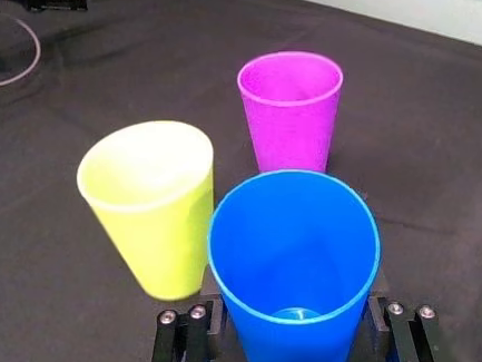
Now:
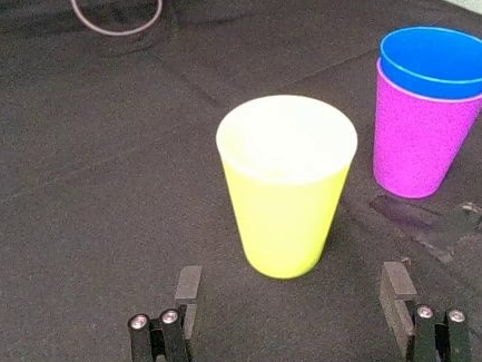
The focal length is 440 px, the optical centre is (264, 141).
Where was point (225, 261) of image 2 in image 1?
[120, 294]
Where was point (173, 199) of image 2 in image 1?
[65, 243]
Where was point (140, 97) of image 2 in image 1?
[27, 145]
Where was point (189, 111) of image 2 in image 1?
[79, 151]
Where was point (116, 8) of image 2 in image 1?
out of view
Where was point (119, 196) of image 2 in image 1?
[8, 251]
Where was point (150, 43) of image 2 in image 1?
[36, 89]
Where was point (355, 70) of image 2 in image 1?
hidden
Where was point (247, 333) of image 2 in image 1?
[145, 361]
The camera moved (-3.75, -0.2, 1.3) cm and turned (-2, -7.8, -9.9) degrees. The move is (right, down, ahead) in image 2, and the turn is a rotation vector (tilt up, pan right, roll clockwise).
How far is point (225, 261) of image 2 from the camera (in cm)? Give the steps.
Same point in image 1: (120, 294)
Lens distortion: small
With the camera's turn undone = (120, 294) rotated by (2, 7.8, 9.9) degrees = (163, 251)
Disparity in x = 163 - 225 = -62 px
Pixels from centre = 163 - 264 = -101 px
Depth = (focal length * move right - pixels from centre * move ahead) / disparity = (440 * (-3.75) - (-101) * 1.3) / (-62) = (-1650 - (-131.3)) / (-62) = -1518.7 / (-62) = 24.5 cm
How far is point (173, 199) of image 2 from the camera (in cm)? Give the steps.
Same point in image 1: (65, 243)
Lens distortion: small
With the camera's turn undone = (65, 243) rotated by (2, 7.8, 9.9) degrees = (122, 194)
Disparity in x = 122 - 173 = -51 px
Pixels from centre = 122 - 264 = -142 px
Depth = (focal length * move right - pixels from centre * move ahead) / disparity = (440 * (-3.75) - (-142) * 1.3) / (-51) = (-1650 - (-184.6)) / (-51) = -1465.4 / (-51) = 28.7 cm
